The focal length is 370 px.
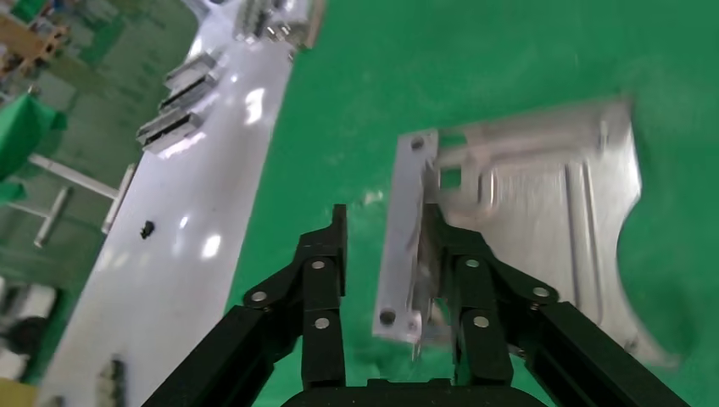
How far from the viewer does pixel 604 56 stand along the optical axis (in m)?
0.194

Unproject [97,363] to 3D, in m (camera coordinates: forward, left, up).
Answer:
(0.471, 0.340, -0.200)

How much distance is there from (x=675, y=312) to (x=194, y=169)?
0.576 meters

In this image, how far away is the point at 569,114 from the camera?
190 mm

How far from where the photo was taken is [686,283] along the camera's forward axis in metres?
0.141

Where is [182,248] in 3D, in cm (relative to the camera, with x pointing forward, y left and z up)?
(49.0, 23.7, -5.4)

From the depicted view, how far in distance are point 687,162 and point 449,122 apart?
11.5 cm

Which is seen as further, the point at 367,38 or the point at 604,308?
the point at 367,38

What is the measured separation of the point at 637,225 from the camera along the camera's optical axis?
15.6cm

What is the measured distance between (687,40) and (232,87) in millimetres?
589

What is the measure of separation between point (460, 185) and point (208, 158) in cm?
46.0

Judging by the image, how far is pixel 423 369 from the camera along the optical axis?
17.3 cm

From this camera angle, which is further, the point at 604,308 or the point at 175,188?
the point at 175,188

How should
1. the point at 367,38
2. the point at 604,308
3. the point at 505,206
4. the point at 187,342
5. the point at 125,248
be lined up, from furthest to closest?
the point at 125,248, the point at 187,342, the point at 367,38, the point at 505,206, the point at 604,308

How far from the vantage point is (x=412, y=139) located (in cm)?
19.9

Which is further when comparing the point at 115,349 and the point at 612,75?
the point at 115,349

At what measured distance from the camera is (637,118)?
6.83 inches

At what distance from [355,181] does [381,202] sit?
27 mm

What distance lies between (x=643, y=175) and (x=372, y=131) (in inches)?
6.04

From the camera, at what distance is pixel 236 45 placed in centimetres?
68.4

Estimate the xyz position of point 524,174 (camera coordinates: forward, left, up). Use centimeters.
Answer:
(18.9, -8.4, 1.7)

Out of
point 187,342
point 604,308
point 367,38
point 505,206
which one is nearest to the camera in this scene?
point 604,308

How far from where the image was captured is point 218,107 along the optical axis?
61.5 cm
